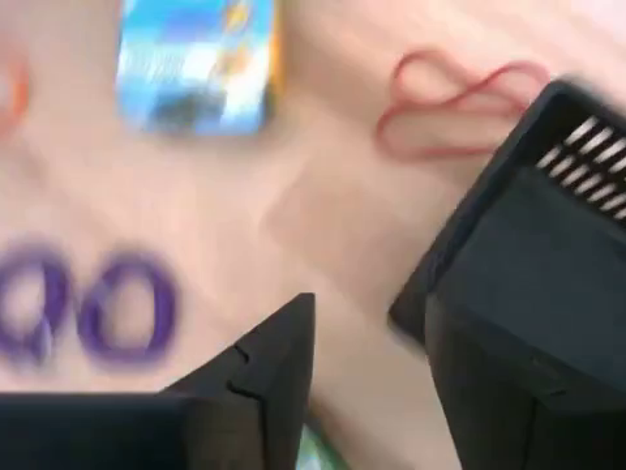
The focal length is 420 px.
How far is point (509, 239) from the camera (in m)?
0.201
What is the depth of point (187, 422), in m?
0.036
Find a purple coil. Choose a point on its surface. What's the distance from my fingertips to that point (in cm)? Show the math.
Where the fingertips would meet: at (378, 310), depth ≈ 10.9 cm
Purple coil: at (131, 263), depth ≈ 21.2 cm
Forward = object depth - fingertip depth = 21.2 - 10.9 = 10.3 cm
Right of the fingertips ≈ -11.5 cm
Down from the fingertips ≈ -0.6 cm
Total distance = √(forward² + right² + down²) = √(10.3² + (-11.5)² + (-0.6)²) = 15.4 cm
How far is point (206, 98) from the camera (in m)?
0.190
